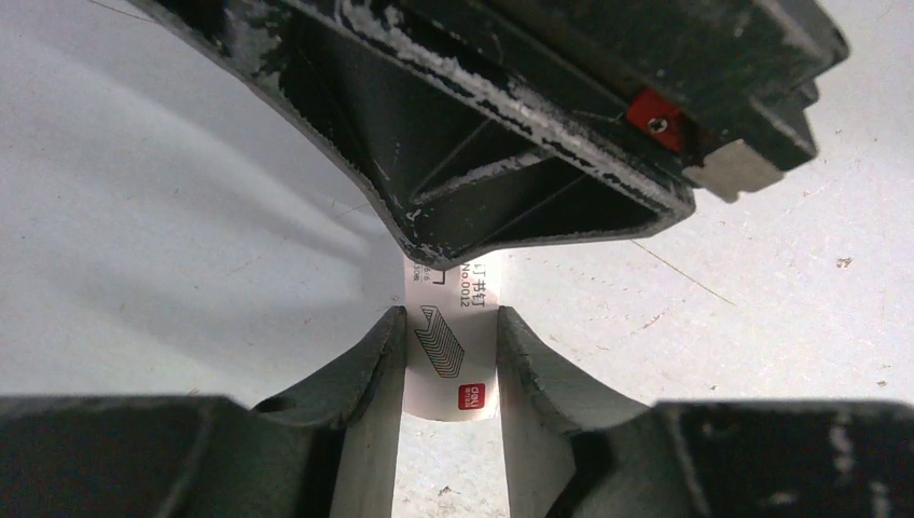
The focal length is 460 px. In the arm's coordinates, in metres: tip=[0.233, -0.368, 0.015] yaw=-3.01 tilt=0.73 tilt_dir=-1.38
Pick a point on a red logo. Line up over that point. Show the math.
Red logo: pixel (471, 399)
Going straight down, the gripper lands at: (452, 315)
Gap right in the picture ≈ 0.006 m
Gap up in the picture ≈ -0.022 m
Picture right, in the arm's axes = (cos(yaw), sin(yaw)) = (cos(-3.01), sin(-3.01)) = (-0.991, -0.131)
Picture up, in the arm's axes = (-sin(yaw), cos(yaw)) = (0.131, -0.991)
Move = gap right * picture right + gap up * picture up = 0.006 * (-0.991, -0.131) + (-0.022) * (0.131, -0.991) = (-0.009, 0.021) m
Goal = tip + move = (0.233, -0.368) + (-0.009, 0.021) = (0.224, -0.347) m
Distance to move = sqrt((-0.009)^2 + 0.021^2) = 0.023 m
Lined up to begin with (within 0.02 m)? 0.023 >= 0.02, so no
